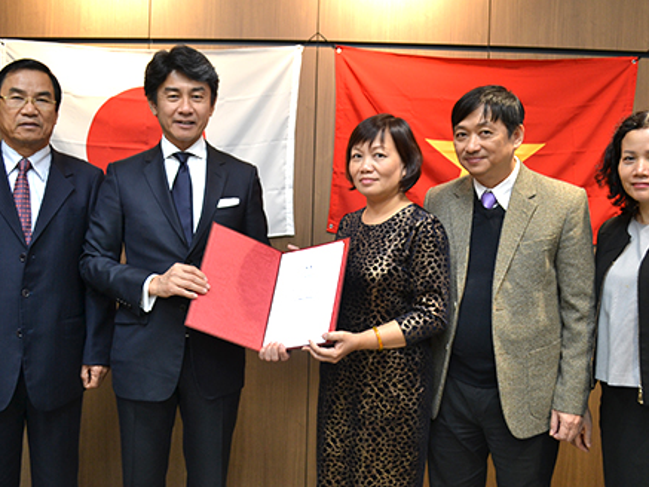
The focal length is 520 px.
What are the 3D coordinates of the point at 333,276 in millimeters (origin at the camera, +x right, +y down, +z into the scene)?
(28, 101, 1584)

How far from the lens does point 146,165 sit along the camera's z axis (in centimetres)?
181

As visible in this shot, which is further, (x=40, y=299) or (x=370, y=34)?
(x=370, y=34)

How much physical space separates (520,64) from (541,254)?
1407mm

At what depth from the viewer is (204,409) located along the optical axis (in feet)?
5.83

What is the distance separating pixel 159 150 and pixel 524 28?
196 cm

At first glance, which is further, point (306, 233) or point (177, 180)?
point (306, 233)

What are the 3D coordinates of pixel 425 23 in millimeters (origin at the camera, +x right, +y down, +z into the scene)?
(524, -1144, 2646)

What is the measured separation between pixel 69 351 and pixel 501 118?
170 cm

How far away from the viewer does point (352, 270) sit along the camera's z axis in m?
1.67

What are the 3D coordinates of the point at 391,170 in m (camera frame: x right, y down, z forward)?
(0.21, -0.24, 1.65)

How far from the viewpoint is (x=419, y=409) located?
5.39 ft

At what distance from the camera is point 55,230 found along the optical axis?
1876 mm

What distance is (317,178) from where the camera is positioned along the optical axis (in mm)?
2705

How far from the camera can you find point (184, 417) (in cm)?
182

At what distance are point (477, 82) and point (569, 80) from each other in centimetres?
46

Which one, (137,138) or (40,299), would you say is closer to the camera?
(40,299)

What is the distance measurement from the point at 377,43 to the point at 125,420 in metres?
2.09

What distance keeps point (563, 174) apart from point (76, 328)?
232cm

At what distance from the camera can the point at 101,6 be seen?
2.76 meters

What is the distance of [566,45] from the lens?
261 centimetres
